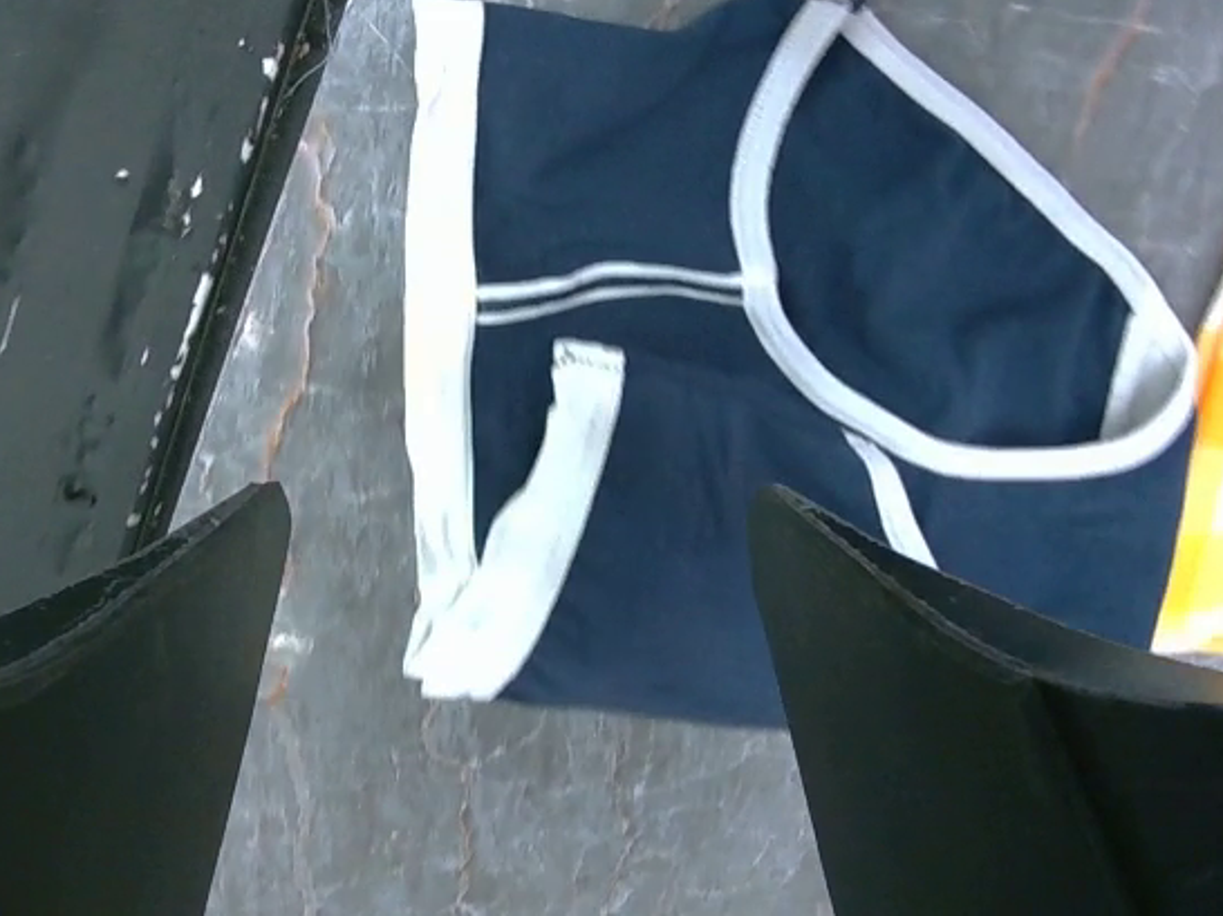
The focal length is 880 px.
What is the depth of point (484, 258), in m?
0.206
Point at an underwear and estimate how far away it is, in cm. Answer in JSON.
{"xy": [726, 256], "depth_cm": 21.3}
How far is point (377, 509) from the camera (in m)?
0.226
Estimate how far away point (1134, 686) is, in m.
0.064
